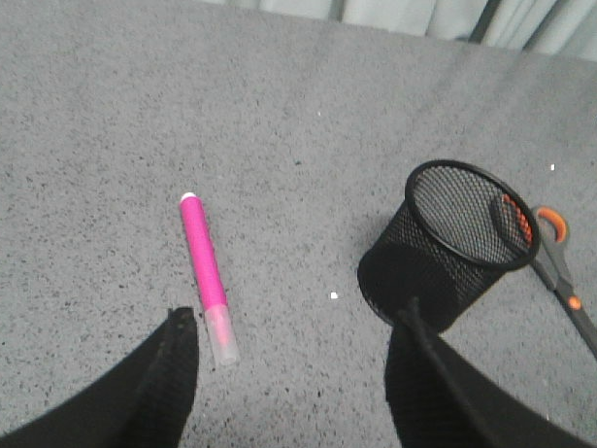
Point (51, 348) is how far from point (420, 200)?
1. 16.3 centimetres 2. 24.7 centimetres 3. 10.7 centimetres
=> 2. 24.7 centimetres
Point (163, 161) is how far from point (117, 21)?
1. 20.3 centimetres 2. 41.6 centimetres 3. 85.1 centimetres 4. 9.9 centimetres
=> 1. 20.3 centimetres
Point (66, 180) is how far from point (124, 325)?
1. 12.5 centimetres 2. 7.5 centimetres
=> 1. 12.5 centimetres
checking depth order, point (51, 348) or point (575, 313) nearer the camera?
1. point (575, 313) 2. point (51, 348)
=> 2. point (51, 348)
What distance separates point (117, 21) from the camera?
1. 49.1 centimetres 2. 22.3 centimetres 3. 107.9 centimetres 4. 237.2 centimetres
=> 1. 49.1 centimetres
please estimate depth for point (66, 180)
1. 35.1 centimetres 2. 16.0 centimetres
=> 1. 35.1 centimetres
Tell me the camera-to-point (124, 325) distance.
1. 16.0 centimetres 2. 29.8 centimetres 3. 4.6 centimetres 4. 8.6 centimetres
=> 2. 29.8 centimetres
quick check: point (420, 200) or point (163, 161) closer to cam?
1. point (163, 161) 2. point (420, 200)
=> 2. point (420, 200)
